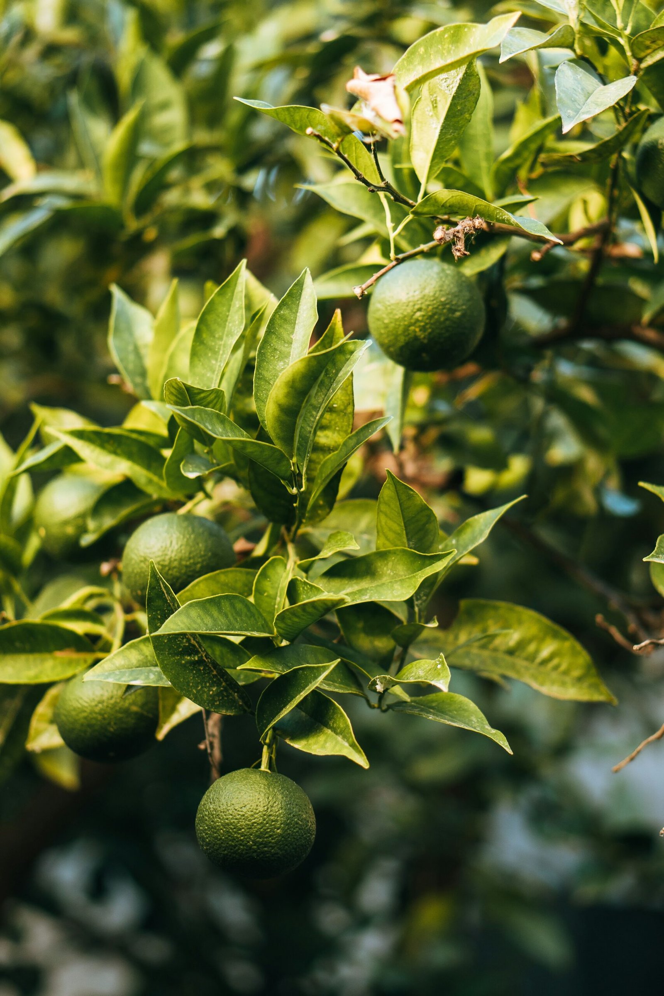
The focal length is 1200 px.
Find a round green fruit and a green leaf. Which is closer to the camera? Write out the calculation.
Round green fruit: pixel (256, 823), depth ≈ 48.0 cm
Green leaf: pixel (517, 650), depth ≈ 60.0 cm
Depths: 48.0 < 60.0
Closer to the camera: round green fruit
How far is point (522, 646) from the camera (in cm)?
60.0
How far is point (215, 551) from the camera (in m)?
0.56
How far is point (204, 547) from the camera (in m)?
0.56
